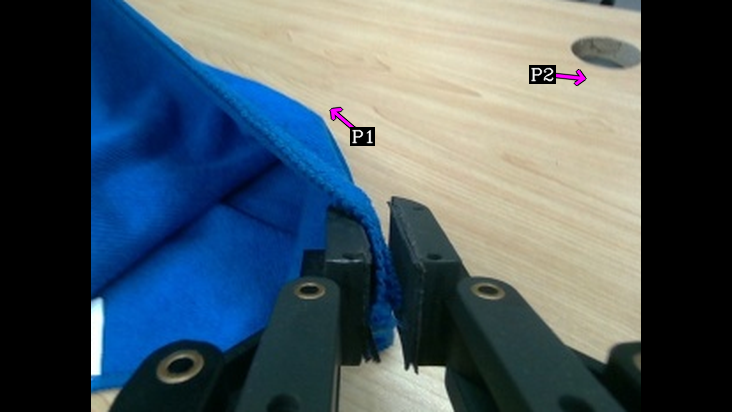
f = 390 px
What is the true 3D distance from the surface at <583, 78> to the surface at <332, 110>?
About 18.4 cm
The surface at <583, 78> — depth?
About 28.7 cm
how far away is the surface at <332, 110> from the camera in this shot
About 26.6 cm
